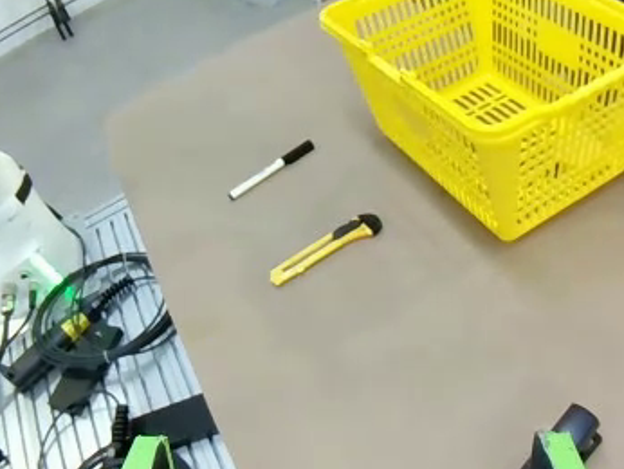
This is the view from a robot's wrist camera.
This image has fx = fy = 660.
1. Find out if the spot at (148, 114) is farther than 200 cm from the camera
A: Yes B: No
B
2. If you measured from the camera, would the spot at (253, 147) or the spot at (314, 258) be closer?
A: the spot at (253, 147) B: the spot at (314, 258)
B
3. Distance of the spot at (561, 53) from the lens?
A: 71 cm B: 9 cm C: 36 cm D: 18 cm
A
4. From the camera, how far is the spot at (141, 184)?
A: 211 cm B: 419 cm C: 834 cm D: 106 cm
D
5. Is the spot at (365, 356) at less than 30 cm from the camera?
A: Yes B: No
B
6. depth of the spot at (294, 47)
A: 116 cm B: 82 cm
A
